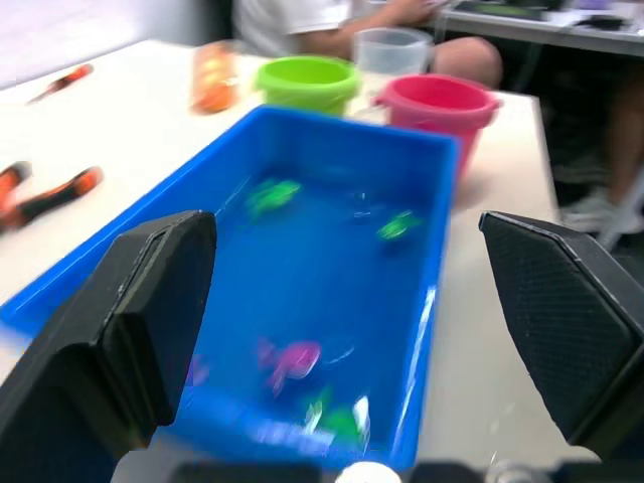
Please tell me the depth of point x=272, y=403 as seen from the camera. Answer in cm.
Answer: 20.4
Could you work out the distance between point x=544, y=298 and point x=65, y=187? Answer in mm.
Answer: 408
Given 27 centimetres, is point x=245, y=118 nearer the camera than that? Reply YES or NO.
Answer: NO
